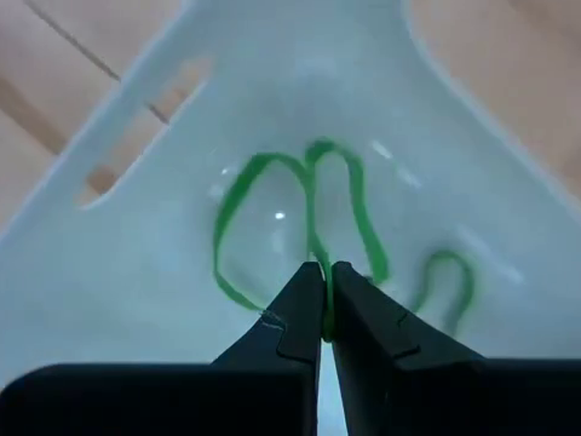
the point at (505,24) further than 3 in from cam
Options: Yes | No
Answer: Yes
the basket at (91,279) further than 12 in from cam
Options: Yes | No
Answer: No
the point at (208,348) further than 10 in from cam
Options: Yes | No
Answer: No
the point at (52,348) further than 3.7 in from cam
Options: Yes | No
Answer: Yes
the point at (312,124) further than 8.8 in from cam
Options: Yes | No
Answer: No
